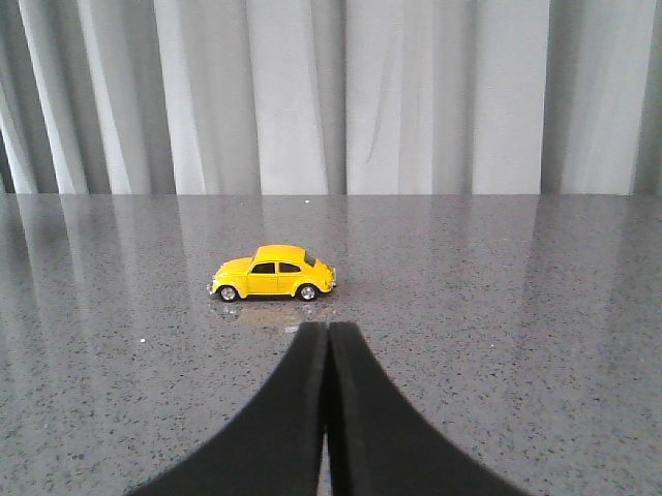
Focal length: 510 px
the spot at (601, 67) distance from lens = 65.9 cm
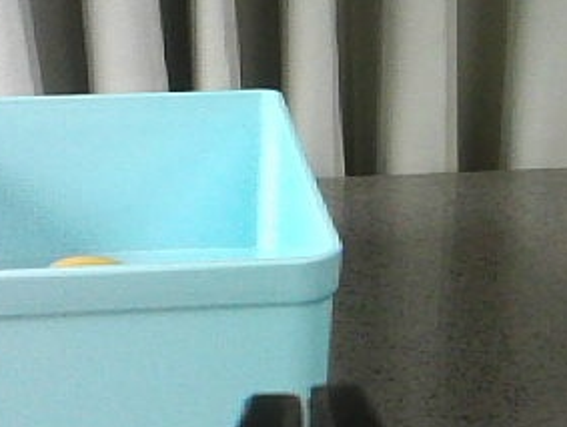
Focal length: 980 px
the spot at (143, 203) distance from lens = 60.9 cm
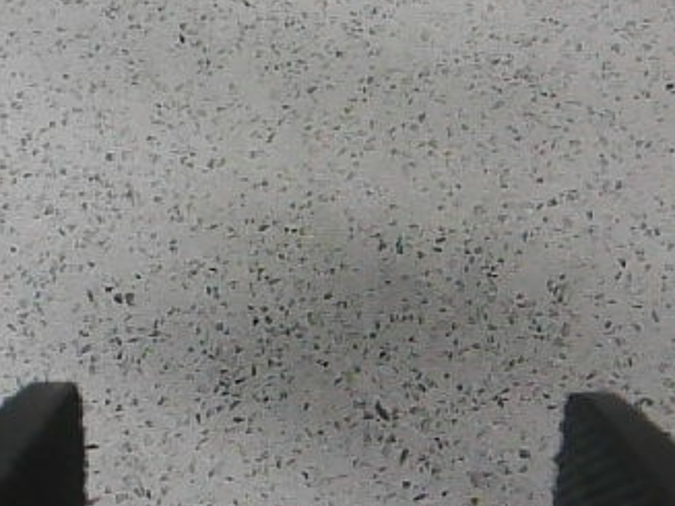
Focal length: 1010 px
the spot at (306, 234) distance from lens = 31.0 cm
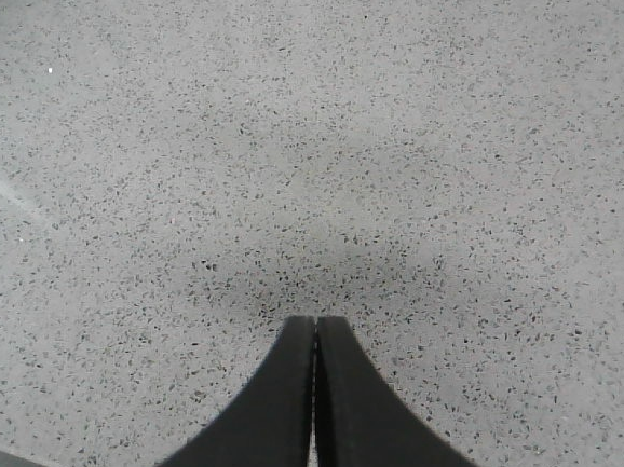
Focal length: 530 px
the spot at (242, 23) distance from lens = 37.7 cm
